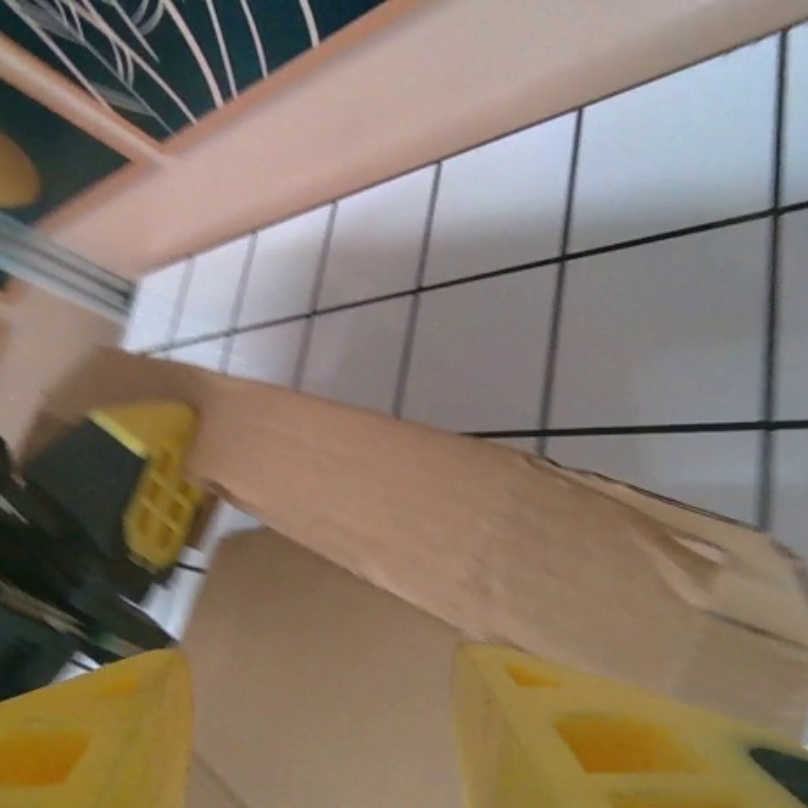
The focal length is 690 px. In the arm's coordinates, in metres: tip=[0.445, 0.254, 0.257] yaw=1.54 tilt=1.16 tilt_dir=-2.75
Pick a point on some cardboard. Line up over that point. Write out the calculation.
Cardboard: pixel (582, 570)
Spot straight below the gripper: (794, 764)
Error right in the picture ~ 0.006 m (measured parallel to the ground, though from here the point appears left of the landing spot)
Error up in the picture ~ 0.033 m
Picture right, in the arm's axes = (cos(yaw), sin(yaw)) = (cos(1.54), sin(1.54)) = (0.031, 1.000)
Picture up, in the arm's axes = (-sin(yaw), cos(yaw)) = (-1.000, 0.031)
Move = error right * picture right + error up * picture up = 0.006 * (0.031, 1.000) + 0.033 * (-1.000, 0.031) = (-0.033, 0.007) m
New position = tip + move = (0.445, 0.254) + (-0.033, 0.007) = (0.412, 0.261) m
Distance to move = sqrt((-0.033)**2 + 0.007**2) = 0.034 m
Already lined up (within 0.02 m)? 0.034 >= 0.02, so no
